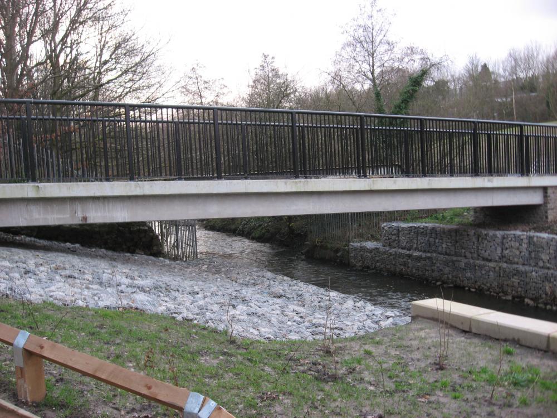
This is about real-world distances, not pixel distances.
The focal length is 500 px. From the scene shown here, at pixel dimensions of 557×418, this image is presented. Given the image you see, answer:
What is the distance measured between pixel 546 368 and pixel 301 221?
2399 cm

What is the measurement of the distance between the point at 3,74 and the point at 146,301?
12701 millimetres

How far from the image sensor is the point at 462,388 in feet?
16.4

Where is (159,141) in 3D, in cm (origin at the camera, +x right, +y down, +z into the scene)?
(-269, -153, 1128)

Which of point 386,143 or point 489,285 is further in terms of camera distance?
point 489,285

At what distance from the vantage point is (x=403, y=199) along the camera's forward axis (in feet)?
46.2

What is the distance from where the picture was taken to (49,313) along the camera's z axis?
22.2 ft

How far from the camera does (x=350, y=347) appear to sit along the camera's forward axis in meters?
6.62

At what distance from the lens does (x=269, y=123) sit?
12.3 meters

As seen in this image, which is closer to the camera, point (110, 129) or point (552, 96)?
point (110, 129)

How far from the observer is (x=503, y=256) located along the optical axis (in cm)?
1728

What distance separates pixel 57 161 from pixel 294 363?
286 inches

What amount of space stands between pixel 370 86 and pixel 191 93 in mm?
10978

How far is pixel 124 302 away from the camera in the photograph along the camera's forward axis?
27.9 feet

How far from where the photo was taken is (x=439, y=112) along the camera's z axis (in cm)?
3072

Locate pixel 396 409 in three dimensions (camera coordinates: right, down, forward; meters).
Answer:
(1.09, 1.84, 4.57)

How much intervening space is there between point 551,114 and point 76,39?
2284cm

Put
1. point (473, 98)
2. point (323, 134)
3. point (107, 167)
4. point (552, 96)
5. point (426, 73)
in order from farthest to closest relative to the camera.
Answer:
point (473, 98) > point (426, 73) > point (552, 96) > point (323, 134) > point (107, 167)

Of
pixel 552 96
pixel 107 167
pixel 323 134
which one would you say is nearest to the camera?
pixel 107 167

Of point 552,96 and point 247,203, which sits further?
point 552,96

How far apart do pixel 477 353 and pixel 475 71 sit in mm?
35106

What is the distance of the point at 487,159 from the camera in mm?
16219

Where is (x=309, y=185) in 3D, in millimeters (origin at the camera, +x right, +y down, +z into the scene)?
(756, -566, 12188)
